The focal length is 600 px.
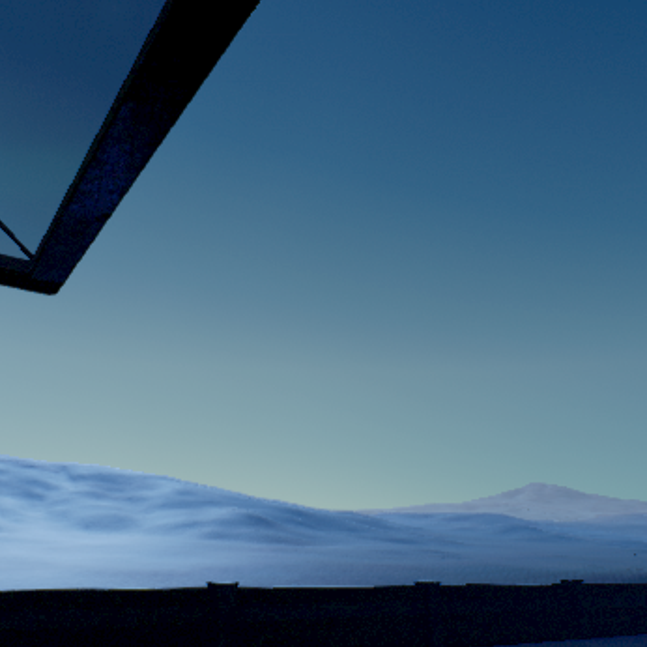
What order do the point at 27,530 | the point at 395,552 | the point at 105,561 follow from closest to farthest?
the point at 105,561 < the point at 395,552 < the point at 27,530

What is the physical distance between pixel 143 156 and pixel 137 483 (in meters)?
70.2

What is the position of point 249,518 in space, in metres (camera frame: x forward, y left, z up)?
(54.21, 6.71, -16.72)

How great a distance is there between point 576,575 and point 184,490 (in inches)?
1632

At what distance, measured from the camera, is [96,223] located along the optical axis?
3498 millimetres

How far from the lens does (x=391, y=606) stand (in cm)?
1598

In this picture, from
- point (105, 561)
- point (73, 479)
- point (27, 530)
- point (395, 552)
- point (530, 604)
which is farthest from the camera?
point (73, 479)

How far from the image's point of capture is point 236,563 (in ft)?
105

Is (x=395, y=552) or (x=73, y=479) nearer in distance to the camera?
(x=395, y=552)

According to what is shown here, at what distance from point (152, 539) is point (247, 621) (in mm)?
34139

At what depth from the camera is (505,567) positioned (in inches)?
1450

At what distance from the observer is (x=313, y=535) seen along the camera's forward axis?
174ft

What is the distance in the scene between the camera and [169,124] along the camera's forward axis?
263 centimetres

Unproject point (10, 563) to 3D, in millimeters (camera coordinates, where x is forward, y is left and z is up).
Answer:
(29760, 15375, -11516)

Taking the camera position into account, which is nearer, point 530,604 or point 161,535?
point 530,604

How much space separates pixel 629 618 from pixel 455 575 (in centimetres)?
1330

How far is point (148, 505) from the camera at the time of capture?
58.9m

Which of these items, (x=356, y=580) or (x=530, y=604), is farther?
(x=356, y=580)

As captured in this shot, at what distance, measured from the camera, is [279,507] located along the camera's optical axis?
6471 centimetres

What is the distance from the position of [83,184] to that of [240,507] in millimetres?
60876

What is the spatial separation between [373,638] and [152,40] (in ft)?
51.9

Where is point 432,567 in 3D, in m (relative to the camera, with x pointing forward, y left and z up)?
(35.53, -5.92, -13.35)

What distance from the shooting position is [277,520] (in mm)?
58714
